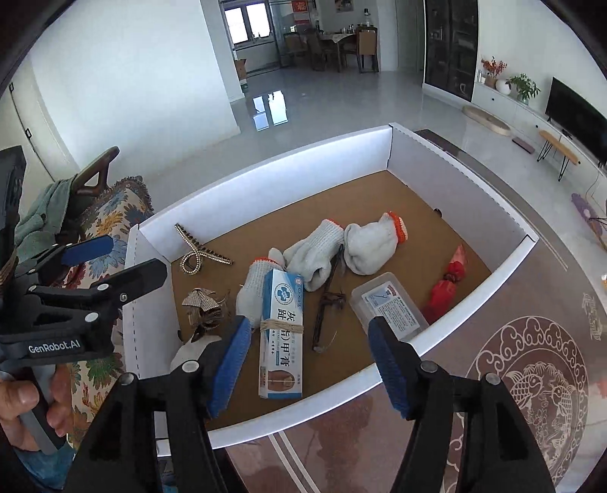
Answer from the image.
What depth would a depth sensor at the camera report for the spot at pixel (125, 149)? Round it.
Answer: 1.4 m.
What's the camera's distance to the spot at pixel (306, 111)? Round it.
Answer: 2.2 m.
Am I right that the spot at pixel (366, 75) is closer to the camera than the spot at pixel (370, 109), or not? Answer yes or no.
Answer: No.
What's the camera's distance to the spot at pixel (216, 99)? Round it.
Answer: 1.5 m.
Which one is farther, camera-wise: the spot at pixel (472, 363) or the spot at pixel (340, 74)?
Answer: The spot at pixel (340, 74).
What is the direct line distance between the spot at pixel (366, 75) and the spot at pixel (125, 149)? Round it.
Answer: 4.0 m.
